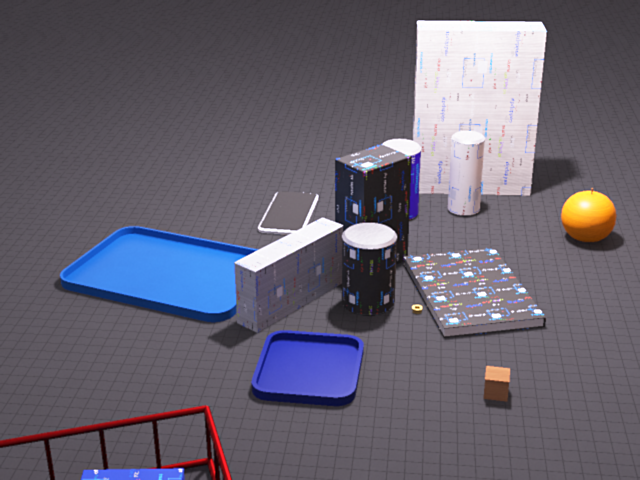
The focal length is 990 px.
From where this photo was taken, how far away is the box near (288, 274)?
The scene depth at the box near (288, 274) is 1.34 meters.

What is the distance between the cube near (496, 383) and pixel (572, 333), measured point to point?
Between the cube near (496, 383) and pixel (572, 333), the distance is 0.20 meters.

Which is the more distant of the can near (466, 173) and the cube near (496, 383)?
Of the can near (466, 173) and the cube near (496, 383), the more distant from the viewpoint is the can.

